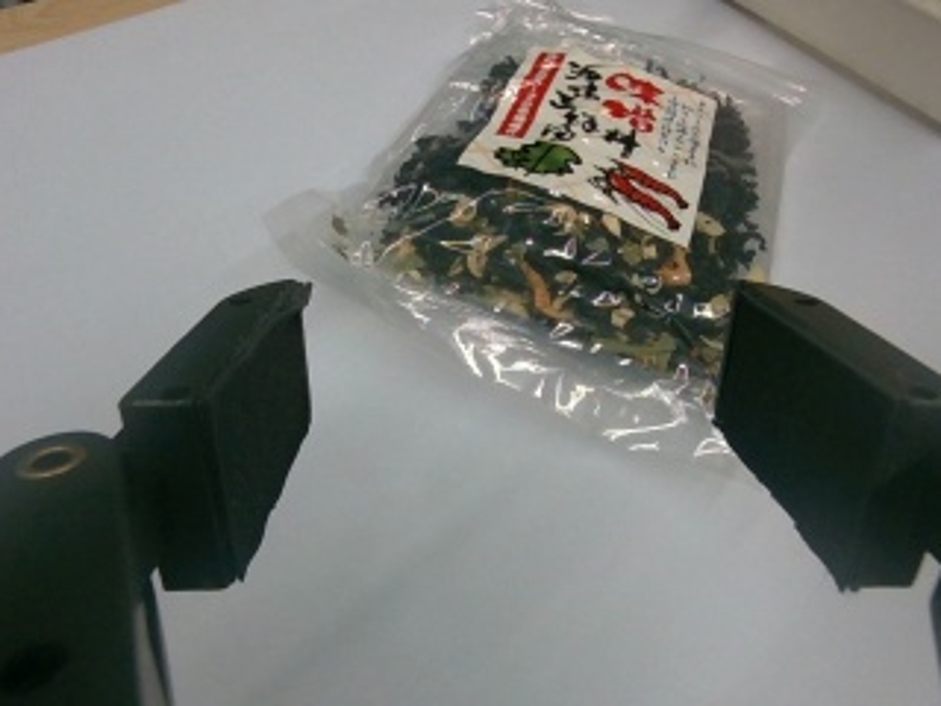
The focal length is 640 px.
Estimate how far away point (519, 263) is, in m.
0.24
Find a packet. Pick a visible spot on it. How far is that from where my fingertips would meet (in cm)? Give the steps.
Where the fingertips would meet: pixel (501, 325), depth ≈ 10.8 cm
Packet: pixel (554, 227), depth ≈ 24.9 cm
Forward = object depth − fingertip depth = 24.9 − 10.8 = 14.1 cm
Right of the fingertips ≈ 2.7 cm
Down from the fingertips ≈ -4.4 cm
Distance = √(forward² + right² + down²) = √(14.1² + 2.7² + (-4.4)²) = 15.0 cm
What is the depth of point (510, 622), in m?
0.19
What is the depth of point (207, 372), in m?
0.08
